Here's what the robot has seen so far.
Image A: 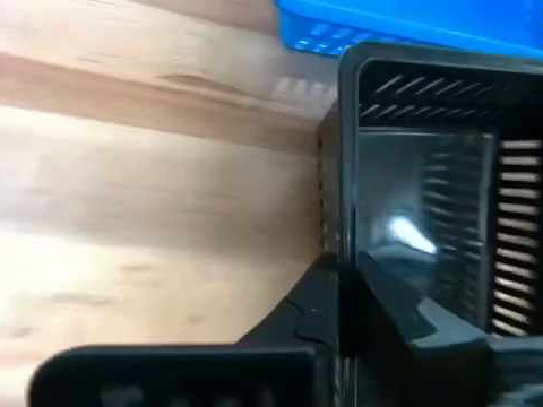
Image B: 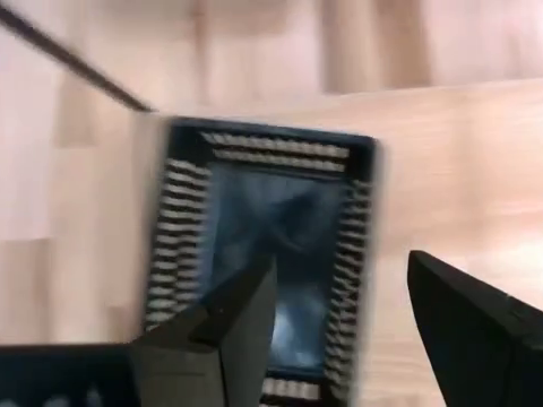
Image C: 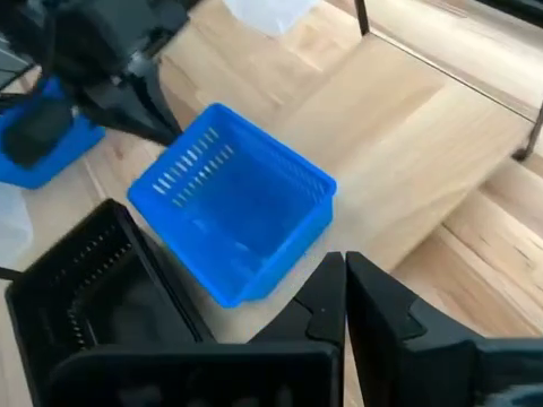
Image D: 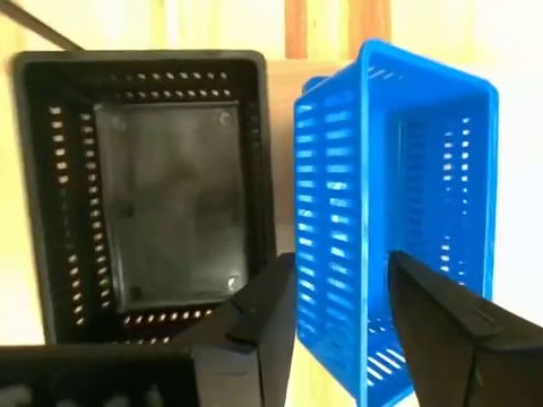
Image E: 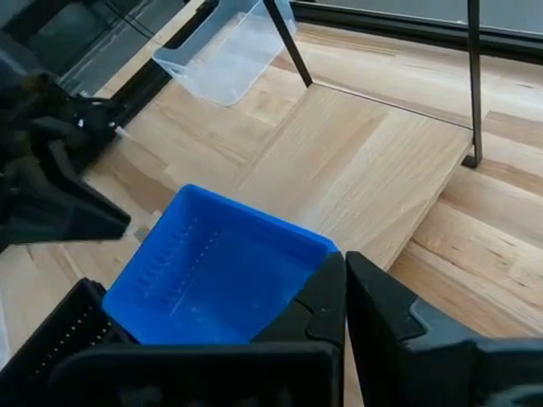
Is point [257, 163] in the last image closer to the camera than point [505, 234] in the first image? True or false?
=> false
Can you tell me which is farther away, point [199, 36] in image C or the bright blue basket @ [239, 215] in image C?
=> point [199, 36] in image C
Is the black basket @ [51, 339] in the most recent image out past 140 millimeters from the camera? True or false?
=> true
